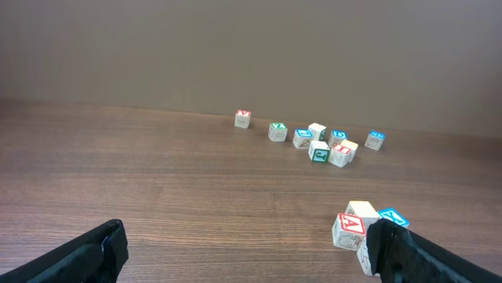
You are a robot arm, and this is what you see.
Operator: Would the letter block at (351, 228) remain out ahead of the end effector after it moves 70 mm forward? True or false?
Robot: true
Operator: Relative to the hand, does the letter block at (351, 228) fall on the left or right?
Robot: right
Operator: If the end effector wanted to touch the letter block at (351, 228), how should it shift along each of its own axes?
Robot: right by 117 mm; down by 151 mm; forward by 154 mm
